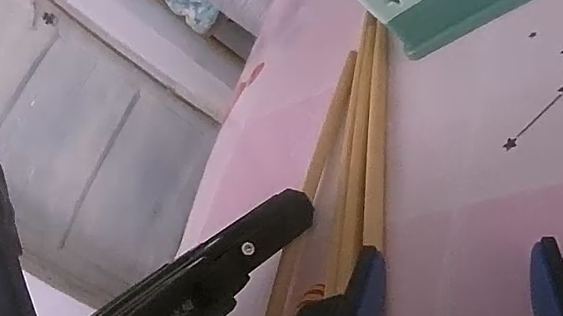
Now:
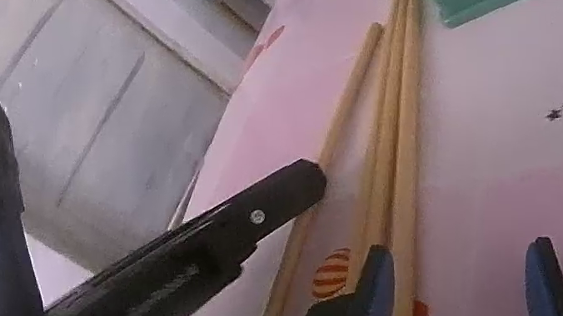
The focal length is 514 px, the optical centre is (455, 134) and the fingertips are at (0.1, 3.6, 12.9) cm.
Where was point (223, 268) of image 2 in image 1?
[217, 302]
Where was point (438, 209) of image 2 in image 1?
[406, 239]
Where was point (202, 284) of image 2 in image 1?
out of view
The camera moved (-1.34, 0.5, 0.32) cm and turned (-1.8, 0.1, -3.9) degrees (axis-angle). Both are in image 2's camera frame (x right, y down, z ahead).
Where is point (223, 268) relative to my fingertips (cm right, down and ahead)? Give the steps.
Match in image 1: (217, 302)
Lens distortion: too large to triangulate
Estimated depth ≈ 13.3 cm
Right of the camera ≈ -6.6 cm
Down from the camera ≈ 3.8 cm
Offset = (right, down, depth) - fingertips = (-6.6, 3.8, 13.3) - (0.1, 3.6, 12.9) = (-6.7, 0.2, 0.4) cm
Between the fingers? no
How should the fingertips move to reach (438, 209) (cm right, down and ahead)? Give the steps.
Match in image 1: (406, 239)
Lens distortion: small
Without the rotation = (406, 239) rotated by (1.8, -0.1, 3.9) degrees = (399, 219)
Shift in x = 399 - 438 = -39 px
Pixels from centre = 399 - 455 = -56 px
Depth = (focal length * move right - pixels from centre * move ahead) / shift = (514 * (-1.34) - (-56) * 0.32) / (-39) = (-688.76 - (-17.92)) / (-39) = -670.84 / (-39) = 17.2 cm
Right of the camera = (x - centre x) * depth / focal length = (438 - 455) * 17.2 / 514 = -0.6 cm
Down from the camera = (y - centre y) * depth / focal length = (209 - 134) * 17.2 / 514 = 2.5 cm
Offset = (right, down, depth) - fingertips = (-0.6, 2.5, 17.2) - (0.1, 3.6, 12.9) = (-0.7, -1.1, 4.3) cm
Between the fingers? no
